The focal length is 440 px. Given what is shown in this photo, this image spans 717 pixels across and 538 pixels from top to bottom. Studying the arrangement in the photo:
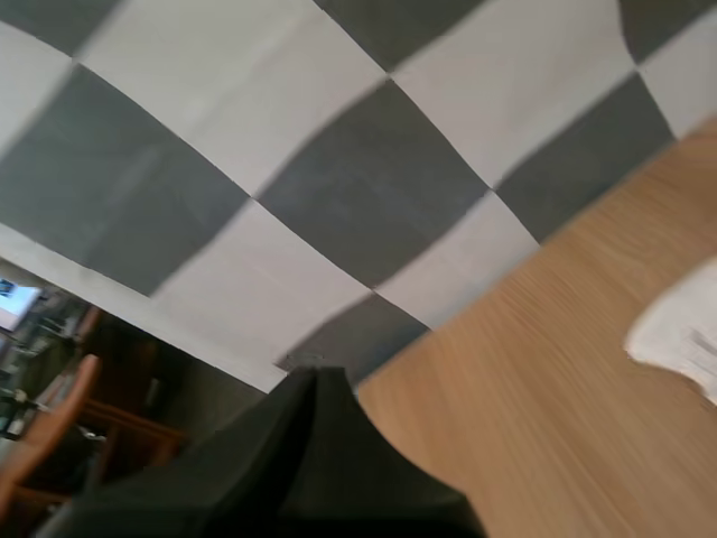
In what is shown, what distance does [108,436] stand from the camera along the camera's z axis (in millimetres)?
2159

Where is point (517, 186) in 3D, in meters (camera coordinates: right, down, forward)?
(0.145, -0.079, 0.418)

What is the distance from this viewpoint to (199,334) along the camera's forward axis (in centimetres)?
46.6

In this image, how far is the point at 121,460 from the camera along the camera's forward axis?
2.265 meters

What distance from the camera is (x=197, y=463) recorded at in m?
0.066

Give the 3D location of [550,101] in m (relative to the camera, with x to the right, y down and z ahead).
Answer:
(0.159, -0.145, 0.375)

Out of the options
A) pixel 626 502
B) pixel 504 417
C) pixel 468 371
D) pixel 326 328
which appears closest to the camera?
pixel 626 502

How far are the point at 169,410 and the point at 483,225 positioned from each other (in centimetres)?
320.9

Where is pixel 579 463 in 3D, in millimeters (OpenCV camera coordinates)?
(156, 143, 316)

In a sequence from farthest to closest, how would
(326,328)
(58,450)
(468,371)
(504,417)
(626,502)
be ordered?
(58,450) → (326,328) → (468,371) → (504,417) → (626,502)

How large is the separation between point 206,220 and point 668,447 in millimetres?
390

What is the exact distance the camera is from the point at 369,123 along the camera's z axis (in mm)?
355

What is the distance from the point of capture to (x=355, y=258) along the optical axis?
0.431m

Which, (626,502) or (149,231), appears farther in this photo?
(149,231)

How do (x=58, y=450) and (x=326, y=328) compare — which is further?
(x=58, y=450)

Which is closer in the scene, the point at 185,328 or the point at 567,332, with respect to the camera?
the point at 567,332

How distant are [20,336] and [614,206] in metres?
3.218

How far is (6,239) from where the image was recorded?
375 millimetres

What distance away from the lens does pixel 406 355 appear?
0.506 metres

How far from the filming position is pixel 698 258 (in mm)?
334

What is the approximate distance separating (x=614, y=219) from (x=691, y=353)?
0.177 metres

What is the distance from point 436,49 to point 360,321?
0.921 ft

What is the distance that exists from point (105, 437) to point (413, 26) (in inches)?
98.42
